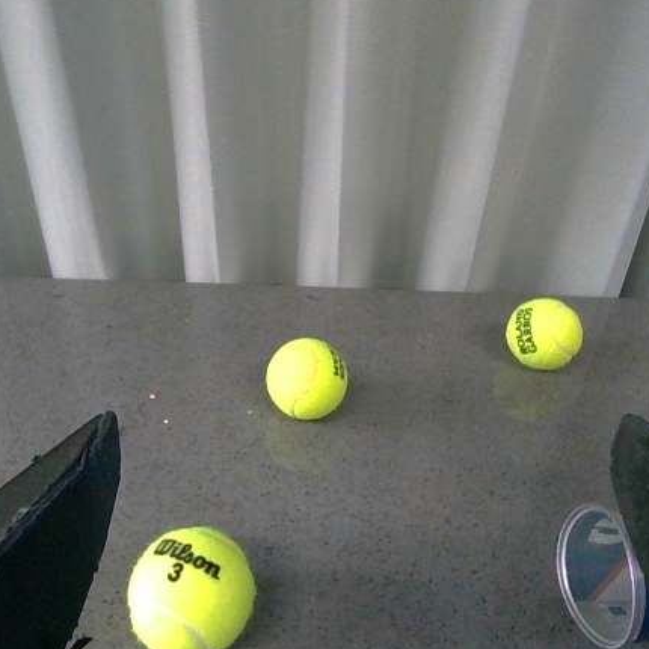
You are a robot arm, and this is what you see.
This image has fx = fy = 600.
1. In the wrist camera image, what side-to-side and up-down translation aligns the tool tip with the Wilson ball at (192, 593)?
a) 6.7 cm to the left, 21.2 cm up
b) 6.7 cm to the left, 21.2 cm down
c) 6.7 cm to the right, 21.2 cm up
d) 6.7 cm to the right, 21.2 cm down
b) 6.7 cm to the left, 21.2 cm down
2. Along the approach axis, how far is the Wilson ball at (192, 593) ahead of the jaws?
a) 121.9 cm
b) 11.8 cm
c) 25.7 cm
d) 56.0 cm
b) 11.8 cm
